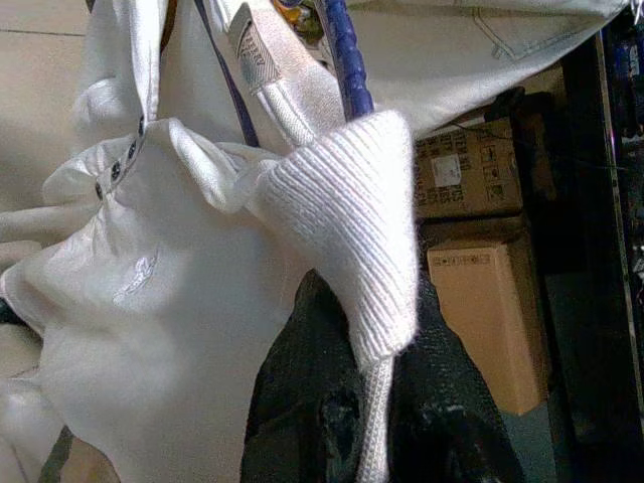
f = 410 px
(1) hey which is further back, point [276, 42] or the ribbed collar near [352, 212]
Solution: point [276, 42]
(2) How far is point [474, 84] from where the picture was taken in centimetres? Digits only.
Solution: 52.9
(3) Distance from camera to point [323, 164]: does it exceed 3 cm? (yes/no)
Solution: Yes.
(4) Depth estimate for point [353, 351], please. [centimetres] Digits only.
Solution: 6.1
(5) Which has the larger depth value, point [603, 162] or point [450, 384]?
Solution: point [603, 162]
(6) How far from the camera would you say point [363, 453] is in centimetres? Digits only.
Solution: 6.0
